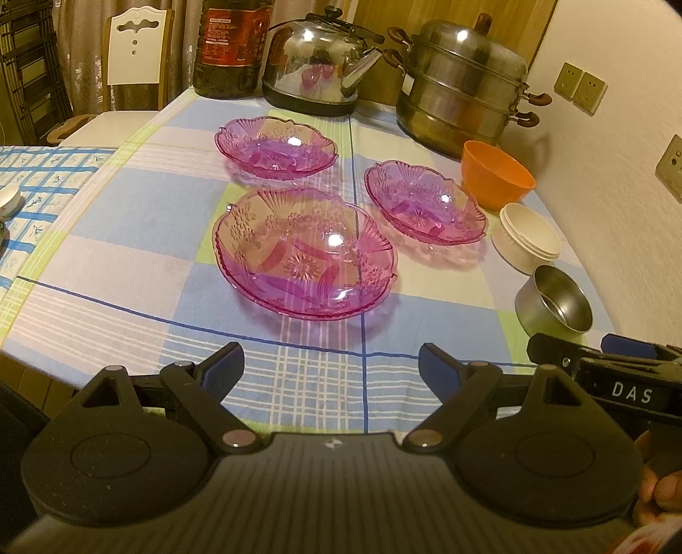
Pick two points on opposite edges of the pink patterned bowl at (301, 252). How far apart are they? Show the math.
Real span ≈ 18.0 cm
Edges: (215, 254), (396, 254)
Span in pixels = 396 − 215 = 181 px
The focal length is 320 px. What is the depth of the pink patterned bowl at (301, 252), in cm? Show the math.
Distance = focal length × real span / span in pixels = 320 × 18.0 / 181 = 31.8 cm
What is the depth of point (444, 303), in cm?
34.2
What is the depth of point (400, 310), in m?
0.324
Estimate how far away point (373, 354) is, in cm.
28.2
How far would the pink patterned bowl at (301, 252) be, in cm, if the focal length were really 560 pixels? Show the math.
Distance = focal length × real span / span in pixels = 560 × 18.0 / 181 = 55.7 cm
